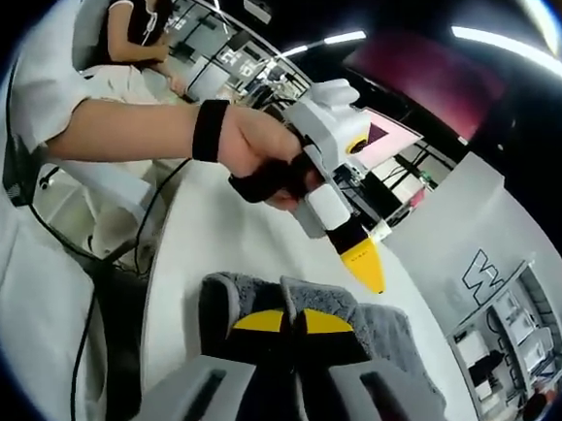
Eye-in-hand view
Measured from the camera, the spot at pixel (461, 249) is 181 centimeters away.
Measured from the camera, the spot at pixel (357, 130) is 17 centimeters away.
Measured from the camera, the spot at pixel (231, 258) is 17 centimeters away.
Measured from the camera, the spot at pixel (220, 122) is 16 centimeters away.
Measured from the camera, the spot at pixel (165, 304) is 10 centimeters away.
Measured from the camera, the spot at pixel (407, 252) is 229 centimeters away.
